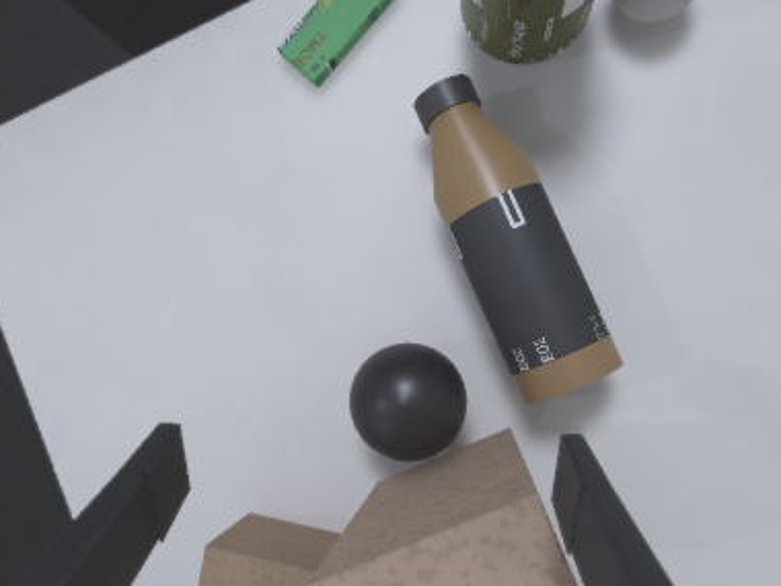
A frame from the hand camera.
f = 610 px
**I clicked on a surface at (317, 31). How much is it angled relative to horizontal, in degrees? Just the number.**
0

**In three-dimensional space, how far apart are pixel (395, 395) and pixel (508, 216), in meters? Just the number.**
0.093

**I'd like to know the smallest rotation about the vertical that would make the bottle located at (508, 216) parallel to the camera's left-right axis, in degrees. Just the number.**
66

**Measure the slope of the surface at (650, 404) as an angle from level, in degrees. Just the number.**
0

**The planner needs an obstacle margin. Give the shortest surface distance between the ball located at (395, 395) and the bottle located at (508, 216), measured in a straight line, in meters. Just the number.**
0.022

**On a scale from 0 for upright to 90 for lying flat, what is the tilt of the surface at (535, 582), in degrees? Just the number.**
90

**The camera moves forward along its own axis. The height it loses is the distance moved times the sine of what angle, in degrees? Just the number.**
81

